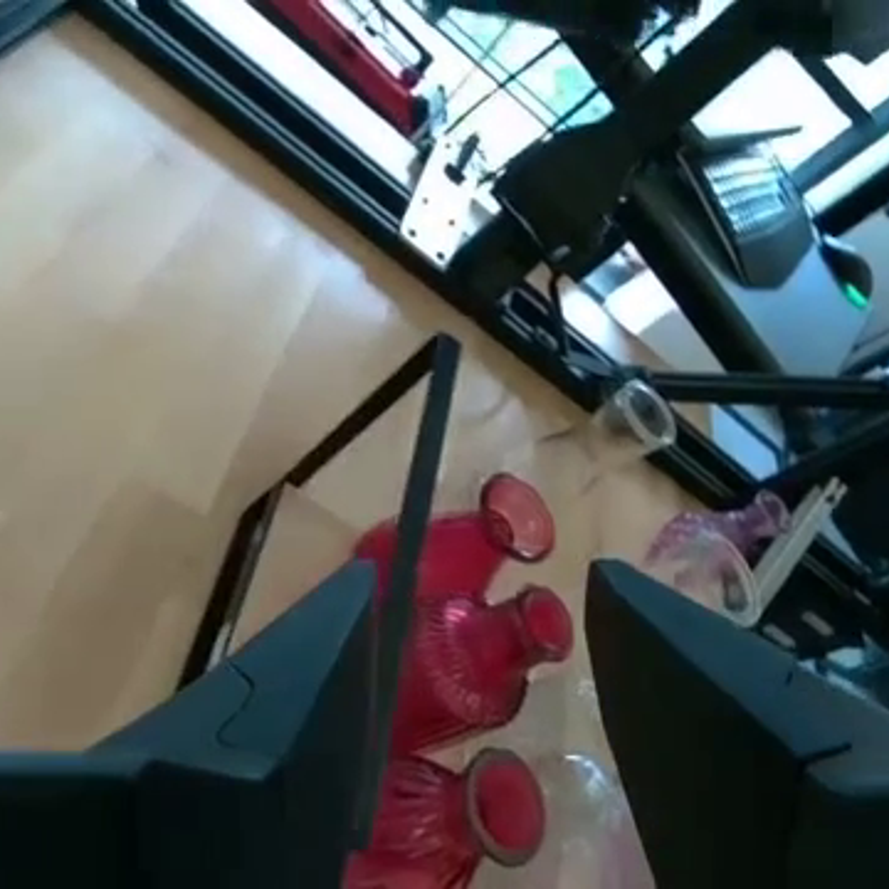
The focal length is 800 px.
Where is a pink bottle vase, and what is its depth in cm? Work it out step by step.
Pixel: (477, 643)
Edges: (470, 596), (488, 728)
Apparent span = √((488 − 470)² + (728 − 596)²) = 133 px
Actual span ≈ 5.0 cm
Depth = focal length × actual span ÷ apparent span = 800 × 5.0 ÷ 133 = 30.1 cm
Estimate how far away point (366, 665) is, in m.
0.09
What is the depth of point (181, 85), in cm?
59.3
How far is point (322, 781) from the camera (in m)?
0.07
